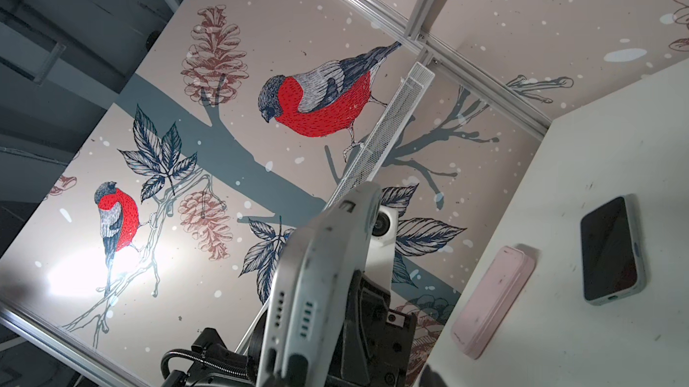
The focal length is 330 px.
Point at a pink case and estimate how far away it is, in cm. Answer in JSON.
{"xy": [506, 276], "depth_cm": 59.3}
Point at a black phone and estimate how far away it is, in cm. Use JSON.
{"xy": [614, 272], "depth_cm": 42.1}
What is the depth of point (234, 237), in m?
0.810
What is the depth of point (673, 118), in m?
0.479
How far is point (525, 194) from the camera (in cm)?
74.6
